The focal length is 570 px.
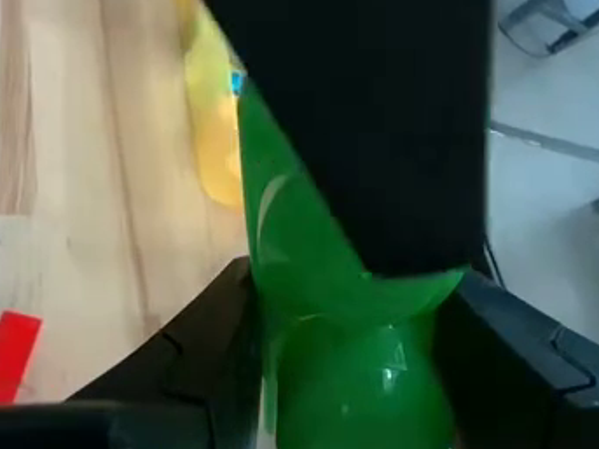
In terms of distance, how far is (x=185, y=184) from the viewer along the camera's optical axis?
405 millimetres

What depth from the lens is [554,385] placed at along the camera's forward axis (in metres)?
0.062

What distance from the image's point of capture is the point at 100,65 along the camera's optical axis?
0.402 m

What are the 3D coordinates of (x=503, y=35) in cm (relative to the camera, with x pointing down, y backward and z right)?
(-101.4, -298.8, 109.6)

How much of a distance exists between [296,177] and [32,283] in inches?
11.14

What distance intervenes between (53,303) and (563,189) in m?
2.732

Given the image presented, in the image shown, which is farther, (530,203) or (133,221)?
(530,203)

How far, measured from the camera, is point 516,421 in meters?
0.069

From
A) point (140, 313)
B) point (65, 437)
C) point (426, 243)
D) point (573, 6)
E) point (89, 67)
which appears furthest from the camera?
point (573, 6)

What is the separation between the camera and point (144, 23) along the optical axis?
444 mm

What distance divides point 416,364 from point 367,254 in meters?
0.032

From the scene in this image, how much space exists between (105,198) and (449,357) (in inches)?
12.33

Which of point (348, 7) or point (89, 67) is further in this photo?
point (89, 67)

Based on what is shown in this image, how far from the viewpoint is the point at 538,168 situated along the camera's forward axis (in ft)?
8.523

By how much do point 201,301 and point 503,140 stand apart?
8.656 feet

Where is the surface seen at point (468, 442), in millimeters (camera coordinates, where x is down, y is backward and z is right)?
(32, -84, 25)

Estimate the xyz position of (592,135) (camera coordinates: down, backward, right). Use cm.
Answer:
(-49.4, -310.1, 162.1)

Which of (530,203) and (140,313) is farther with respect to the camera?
(530,203)

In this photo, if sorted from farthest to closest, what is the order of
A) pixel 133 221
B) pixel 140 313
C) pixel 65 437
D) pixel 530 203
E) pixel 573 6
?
1. pixel 573 6
2. pixel 530 203
3. pixel 133 221
4. pixel 140 313
5. pixel 65 437

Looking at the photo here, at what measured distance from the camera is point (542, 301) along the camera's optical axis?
2137 millimetres

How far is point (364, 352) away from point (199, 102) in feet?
1.224

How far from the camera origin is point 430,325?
3.66 inches

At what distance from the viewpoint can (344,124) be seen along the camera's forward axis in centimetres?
5.2
